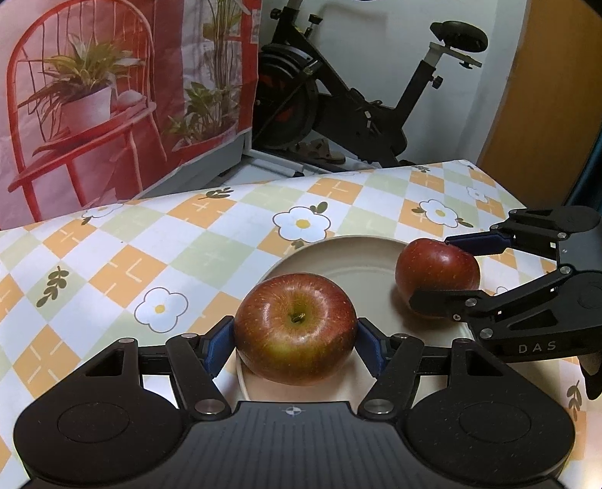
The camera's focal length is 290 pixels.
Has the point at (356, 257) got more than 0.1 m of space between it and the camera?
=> yes
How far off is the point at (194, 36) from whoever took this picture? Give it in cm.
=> 64.4 cm
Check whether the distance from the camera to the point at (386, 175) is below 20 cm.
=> no
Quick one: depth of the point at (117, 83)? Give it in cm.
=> 50.5 cm
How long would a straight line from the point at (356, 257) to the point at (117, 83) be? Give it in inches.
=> 27.1 in
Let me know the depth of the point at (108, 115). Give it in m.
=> 0.529 m
